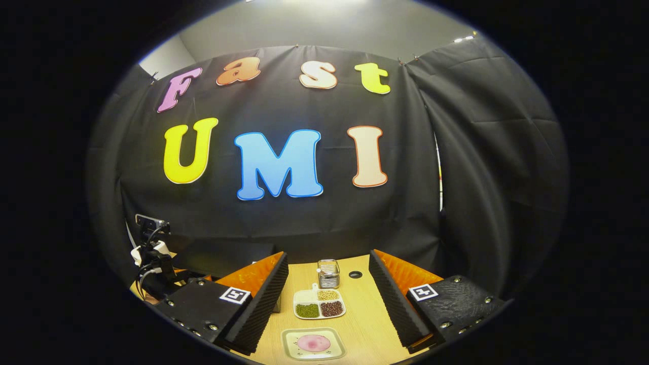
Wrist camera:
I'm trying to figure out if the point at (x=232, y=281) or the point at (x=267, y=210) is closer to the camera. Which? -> That would be the point at (x=232, y=281).
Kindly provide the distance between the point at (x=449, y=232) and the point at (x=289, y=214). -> Around 783 millimetres, point to point.
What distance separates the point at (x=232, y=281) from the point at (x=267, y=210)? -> Roughly 555 millimetres in a straight line.
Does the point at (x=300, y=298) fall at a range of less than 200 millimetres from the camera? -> No
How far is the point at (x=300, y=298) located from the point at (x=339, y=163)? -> About 587 millimetres.
